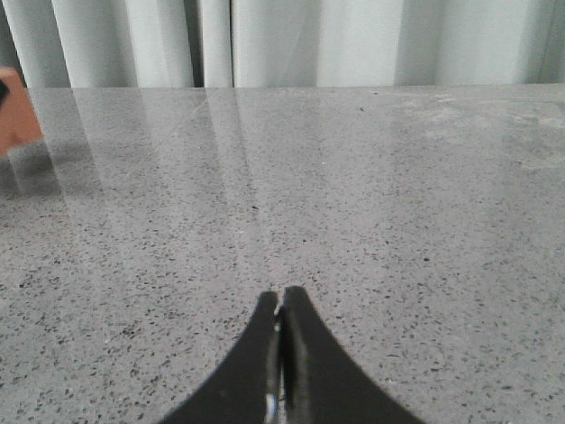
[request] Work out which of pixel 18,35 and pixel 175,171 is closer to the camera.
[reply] pixel 175,171
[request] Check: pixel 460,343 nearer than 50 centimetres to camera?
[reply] yes
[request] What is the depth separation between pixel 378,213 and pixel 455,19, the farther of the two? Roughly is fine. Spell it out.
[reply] twenty-seven centimetres
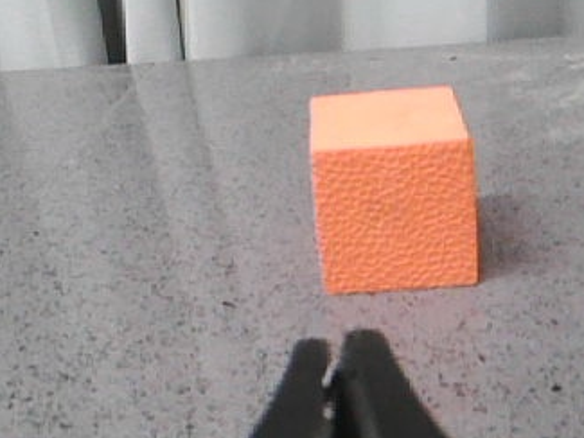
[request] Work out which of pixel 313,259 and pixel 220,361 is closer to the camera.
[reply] pixel 220,361
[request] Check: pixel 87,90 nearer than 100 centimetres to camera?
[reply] yes
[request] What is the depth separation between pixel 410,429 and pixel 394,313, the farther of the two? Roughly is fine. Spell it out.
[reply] twenty-four centimetres
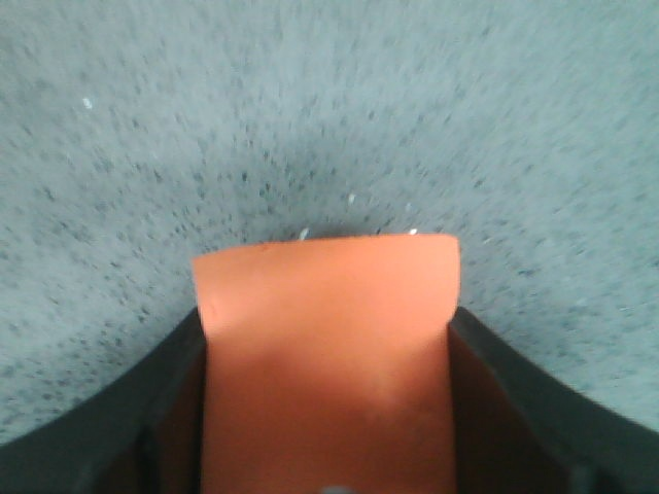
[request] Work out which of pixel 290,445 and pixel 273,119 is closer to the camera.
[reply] pixel 290,445
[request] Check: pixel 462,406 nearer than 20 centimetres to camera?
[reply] yes
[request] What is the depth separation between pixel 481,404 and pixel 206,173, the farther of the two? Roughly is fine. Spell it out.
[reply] ten centimetres
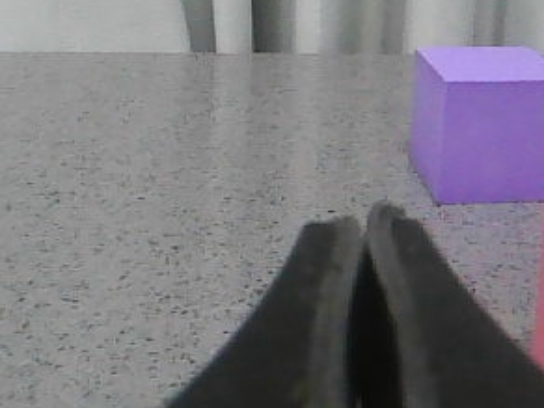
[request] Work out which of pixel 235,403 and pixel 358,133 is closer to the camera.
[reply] pixel 235,403
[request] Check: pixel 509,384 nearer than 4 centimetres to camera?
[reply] no
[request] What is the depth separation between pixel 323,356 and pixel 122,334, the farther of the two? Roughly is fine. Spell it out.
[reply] twenty-four centimetres
